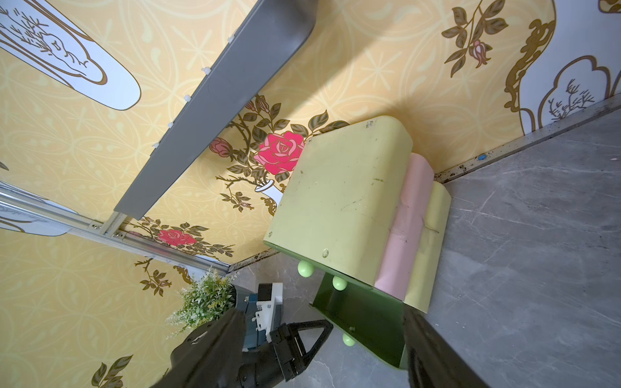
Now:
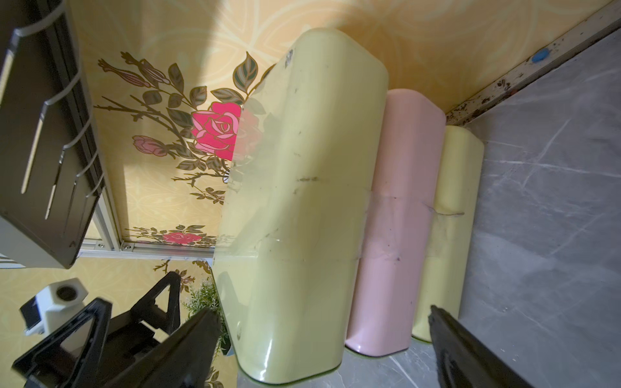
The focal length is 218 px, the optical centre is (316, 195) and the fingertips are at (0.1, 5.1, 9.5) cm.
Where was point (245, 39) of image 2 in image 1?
[329, 103]
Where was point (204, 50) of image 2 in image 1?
[302, 101]
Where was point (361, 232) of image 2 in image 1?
[392, 217]
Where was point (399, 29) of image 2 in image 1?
[413, 123]
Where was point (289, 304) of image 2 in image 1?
[362, 237]
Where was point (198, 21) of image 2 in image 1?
[308, 87]
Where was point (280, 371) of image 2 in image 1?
[353, 270]
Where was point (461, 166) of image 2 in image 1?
[439, 204]
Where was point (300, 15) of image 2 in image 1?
[365, 101]
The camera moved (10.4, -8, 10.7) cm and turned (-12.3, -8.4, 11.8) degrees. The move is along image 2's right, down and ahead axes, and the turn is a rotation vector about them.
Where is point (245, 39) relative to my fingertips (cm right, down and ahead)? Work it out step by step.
Match in image 1: (329, 103)
Lens distortion: small
Without the rotation = (329, 103) rotated by (12.3, 8.4, -11.8) degrees = (338, 35)
Disparity in x = 338 - 245 = 93 px
Pixels from centre = 338 - 316 = 22 px
Depth = (focal length · move right - pixels from centre · move ahead) / disparity = (218 · 10.4 - 22 · 10.7) / 93 = (2267.2 - 235.4) / 93 = 2031.8 / 93 = 21.8 cm
Right of the camera ≈ -7.2 cm
Down from the camera ≈ -14.5 cm
From the fingertips = (right, down, depth) - fingertips = (-7.2, -14.5, 21.8) - (0.1, 5.1, 9.5) = (-7.3, -19.6, 12.3) cm
Between the fingers? no
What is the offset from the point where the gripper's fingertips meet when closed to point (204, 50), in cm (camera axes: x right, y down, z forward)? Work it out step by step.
Match in image 1: (302, 101)
Lens distortion: small
Without the rotation = (302, 101) rotated by (12.3, 8.4, -11.8) degrees = (308, 42)
Disparity in x = 308 - 204 = 104 px
Pixels from centre = 308 - 316 = -8 px
Depth = (focal length · move right - pixels from centre · move ahead) / disparity = (218 · 10.4 - (-8) · 10.7) / 104 = (2267.2 - (-85.6)) / 104 = 2352.8 / 104 = 22.6 cm
Right of the camera ≈ -11.6 cm
Down from the camera ≈ -14.0 cm
From the fingertips = (right, down, depth) - fingertips = (-11.6, -14.0, 22.6) - (0.1, 5.1, 9.5) = (-11.7, -19.1, 13.1) cm
Between the fingers? no
